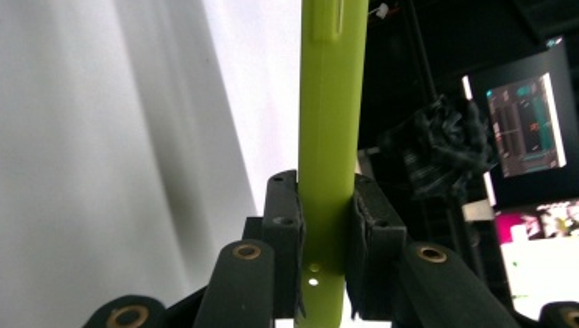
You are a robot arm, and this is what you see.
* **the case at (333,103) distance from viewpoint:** 0.08 m
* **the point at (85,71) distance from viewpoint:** 0.13 m
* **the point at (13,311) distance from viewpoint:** 0.09 m
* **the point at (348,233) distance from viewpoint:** 0.09 m
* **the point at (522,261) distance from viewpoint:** 1.67 m
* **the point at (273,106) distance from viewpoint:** 0.27 m
